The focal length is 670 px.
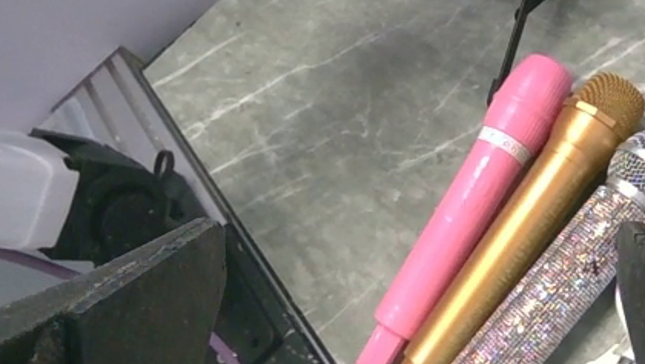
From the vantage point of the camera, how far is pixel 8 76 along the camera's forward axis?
2.281 feet

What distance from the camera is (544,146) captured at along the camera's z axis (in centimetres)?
40.9

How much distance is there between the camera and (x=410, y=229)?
0.462 m

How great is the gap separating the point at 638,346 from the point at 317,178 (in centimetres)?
40.8

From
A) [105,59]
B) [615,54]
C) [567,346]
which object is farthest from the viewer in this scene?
[105,59]

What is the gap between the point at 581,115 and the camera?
382 millimetres

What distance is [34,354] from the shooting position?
0.293 feet

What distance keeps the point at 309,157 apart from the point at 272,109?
69 mm

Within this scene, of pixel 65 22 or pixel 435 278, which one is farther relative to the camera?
pixel 65 22

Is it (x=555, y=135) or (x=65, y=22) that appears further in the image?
(x=65, y=22)

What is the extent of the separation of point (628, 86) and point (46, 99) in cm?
57.9

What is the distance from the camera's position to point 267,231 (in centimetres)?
52.7

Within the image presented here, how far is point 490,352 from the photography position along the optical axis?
0.357 metres

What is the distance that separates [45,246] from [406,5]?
1.068 ft

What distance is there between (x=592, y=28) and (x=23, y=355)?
17.77 inches

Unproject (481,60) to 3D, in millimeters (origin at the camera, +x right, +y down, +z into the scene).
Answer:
(121, -92, 491)

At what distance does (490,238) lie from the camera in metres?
0.393

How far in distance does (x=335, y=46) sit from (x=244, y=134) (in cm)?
10.7

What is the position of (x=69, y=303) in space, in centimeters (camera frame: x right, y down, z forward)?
(-3.5, 1.7, 10.2)

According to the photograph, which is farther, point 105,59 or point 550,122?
point 105,59

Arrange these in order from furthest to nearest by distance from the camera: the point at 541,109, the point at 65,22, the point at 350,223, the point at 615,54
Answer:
the point at 65,22, the point at 350,223, the point at 615,54, the point at 541,109

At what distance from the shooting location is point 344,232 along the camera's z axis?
0.489 metres

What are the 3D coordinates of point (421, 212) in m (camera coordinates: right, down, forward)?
(0.070, 0.021, 0.463)
